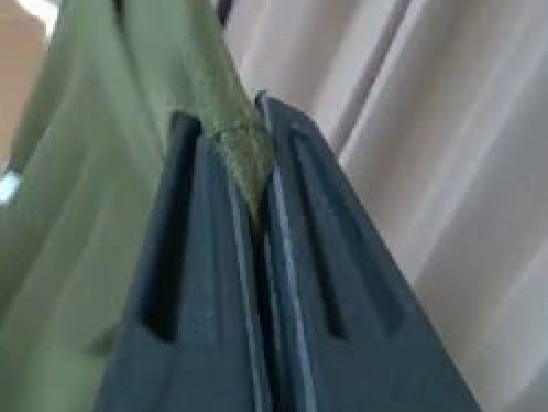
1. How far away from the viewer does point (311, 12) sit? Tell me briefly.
Point (311, 12) appears at a camera distance of 92.3 cm.
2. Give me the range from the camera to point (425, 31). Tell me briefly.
Point (425, 31) appears at a camera distance of 85.2 cm.
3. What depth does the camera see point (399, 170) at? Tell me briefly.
The estimated depth of point (399, 170) from the camera is 94.8 cm.
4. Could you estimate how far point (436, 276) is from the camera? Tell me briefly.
Point (436, 276) lies at roughly 98.6 cm from the camera.
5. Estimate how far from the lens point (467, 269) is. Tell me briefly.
The camera sees point (467, 269) at a depth of 94.5 cm.
